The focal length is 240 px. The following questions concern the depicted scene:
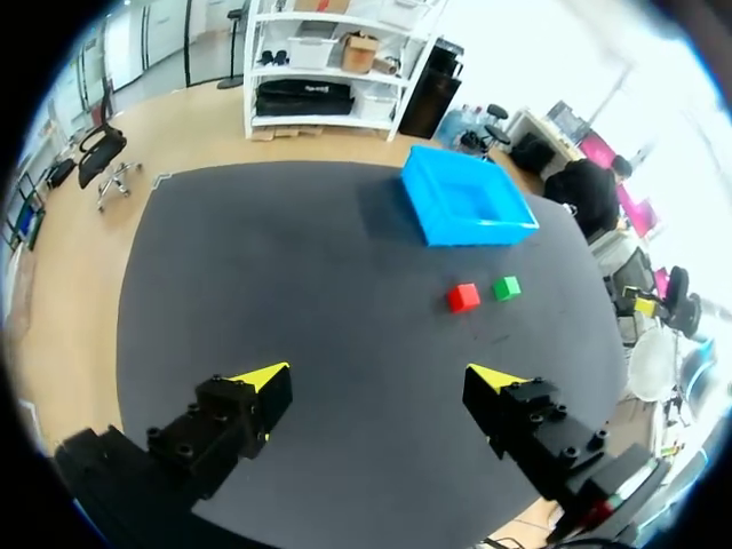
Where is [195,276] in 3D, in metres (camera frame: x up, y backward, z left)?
(0.004, -0.231, 0.220)

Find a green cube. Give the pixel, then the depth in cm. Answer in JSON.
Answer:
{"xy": [506, 288], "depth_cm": 33.6}

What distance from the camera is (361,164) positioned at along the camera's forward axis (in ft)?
1.325

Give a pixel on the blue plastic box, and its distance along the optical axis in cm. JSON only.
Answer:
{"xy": [469, 209], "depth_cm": 42.3}

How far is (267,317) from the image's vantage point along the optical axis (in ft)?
0.794

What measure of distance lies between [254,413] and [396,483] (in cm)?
23.3

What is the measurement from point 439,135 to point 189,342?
235.5 cm

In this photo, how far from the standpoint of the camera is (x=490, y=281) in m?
0.362

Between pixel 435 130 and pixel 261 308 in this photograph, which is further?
pixel 435 130

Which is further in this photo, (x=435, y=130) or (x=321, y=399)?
(x=435, y=130)

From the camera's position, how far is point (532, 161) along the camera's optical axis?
2.184m

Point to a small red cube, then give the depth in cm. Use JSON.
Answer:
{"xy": [464, 297], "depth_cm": 29.8}

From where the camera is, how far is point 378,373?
0.252 m

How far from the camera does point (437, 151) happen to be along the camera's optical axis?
0.364 meters

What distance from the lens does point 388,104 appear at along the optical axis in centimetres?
142.2

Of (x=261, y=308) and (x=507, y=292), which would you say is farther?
(x=507, y=292)

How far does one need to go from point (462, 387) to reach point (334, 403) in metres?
0.161

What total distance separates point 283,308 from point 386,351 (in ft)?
0.414

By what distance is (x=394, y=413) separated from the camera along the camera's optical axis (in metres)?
0.235

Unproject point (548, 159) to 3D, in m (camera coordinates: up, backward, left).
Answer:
(1.471, -2.114, -2.094)
